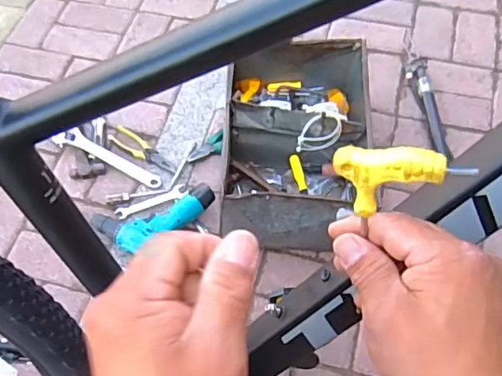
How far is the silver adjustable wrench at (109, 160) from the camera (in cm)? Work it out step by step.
Edge pixels: (56, 134), (161, 185)
Actual span parallel to the image plane ≈ 25.3 cm
Span in pixels = sqrt((161 - 56)^2 + (185 - 134)^2) = 117 px
Focal length ≈ 520 px
Depth = focal length * actual span / span in pixels = 520 * 25.3 / 117 = 112.4 cm
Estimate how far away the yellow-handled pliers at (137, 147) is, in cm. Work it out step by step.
Edge pixels: (107, 131), (174, 166)
Actual span parallel to the image plane ≈ 16.8 cm
Span in pixels = sqrt((174 - 107)^2 + (166 - 131)^2) = 76 px
Depth = focal length * actual span / span in pixels = 520 * 16.8 / 76 = 114.9 cm
